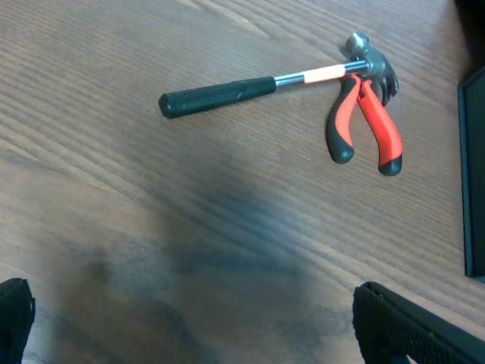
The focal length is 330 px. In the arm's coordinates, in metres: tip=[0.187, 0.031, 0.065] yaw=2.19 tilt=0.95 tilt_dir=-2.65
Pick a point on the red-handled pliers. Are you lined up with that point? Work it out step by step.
Red-handled pliers: pixel (357, 87)
Spot straight below the gripper: (165, 321)
Error right in the image ≈ 0.135 m
Error up in the image ≈ 0.164 m
Image right, in the arm's axes = (cos(yaw), sin(yaw)) = (cos(2.19), sin(2.19)) = (-0.580, 0.814)
Image up, in the arm's axes = (-sin(yaw), cos(yaw)) = (-0.814, -0.580)
Move = error right × image right + error up × image up = 0.135 × (-0.580, 0.814) + 0.164 × (-0.814, -0.580) = (-0.212, 0.015) m
Target = tip + move = (0.187, 0.031) + (-0.212, 0.015) = (-0.025, 0.046) m
Length of the move = √((-0.212)² + 0.015²) = 0.213 m
Lined up (within 0.02 m)? 0.213 ≥ 0.02, so no
